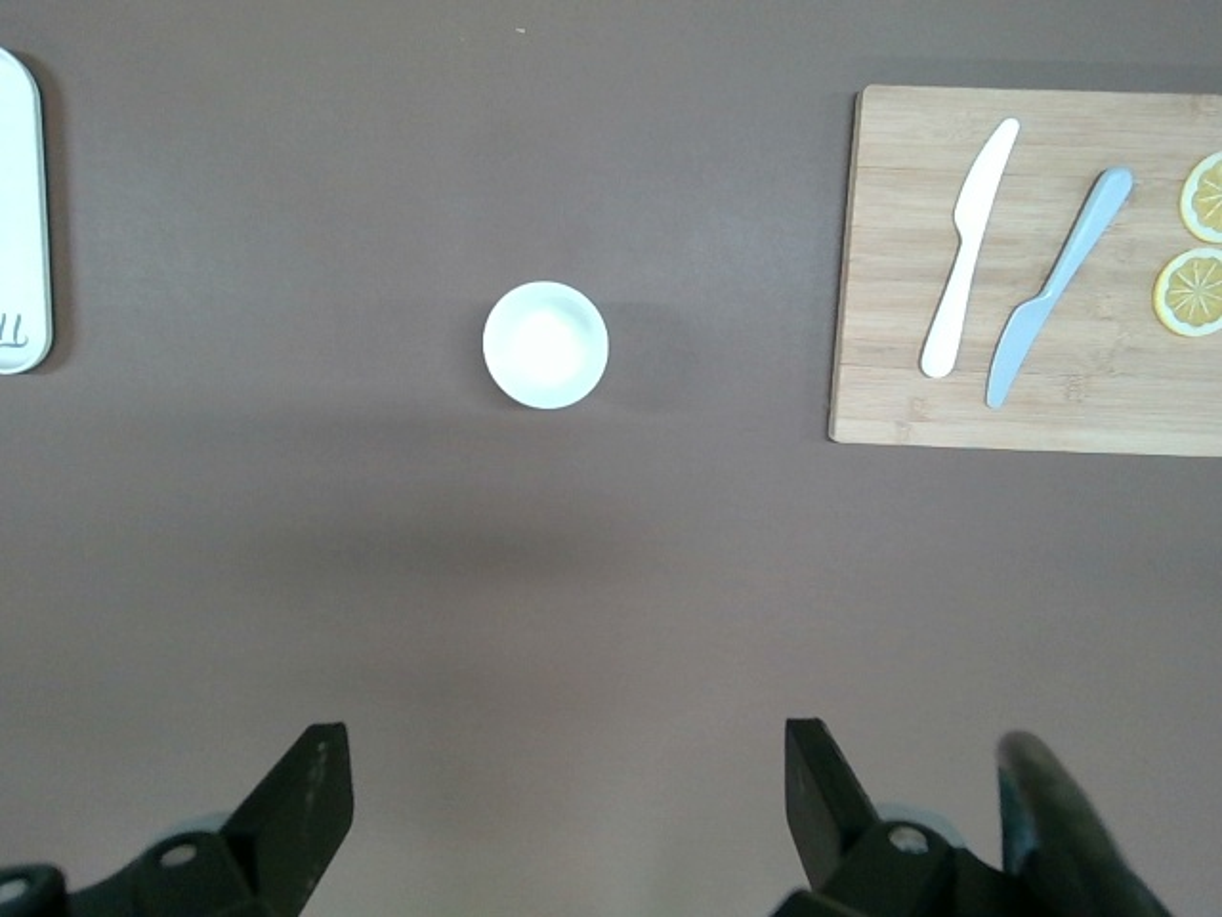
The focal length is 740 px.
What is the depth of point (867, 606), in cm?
55.6
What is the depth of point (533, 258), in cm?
51.8
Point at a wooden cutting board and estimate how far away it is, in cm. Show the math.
Position in the image: (1110, 383)
Opposite edges: (1025, 448), (1036, 93)
Apparent size = √((1036 - 1025)² + (448 - 93)²) = 355 px
Physical size ≈ 23.5 cm
Distance from the camera = focal length × physical size / apparent size = 740 × 23.5 / 355 = 49.0 cm
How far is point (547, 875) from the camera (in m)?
0.60
